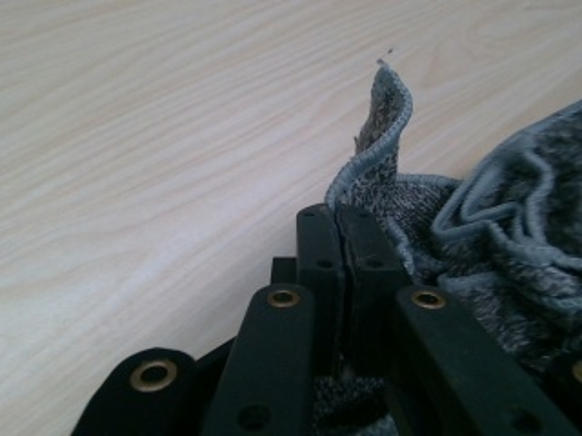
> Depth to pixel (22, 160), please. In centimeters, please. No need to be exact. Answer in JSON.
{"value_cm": 20}
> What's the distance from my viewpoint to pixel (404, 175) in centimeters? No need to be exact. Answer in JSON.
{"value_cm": 20}
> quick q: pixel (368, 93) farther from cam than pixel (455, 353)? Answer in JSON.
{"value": true}
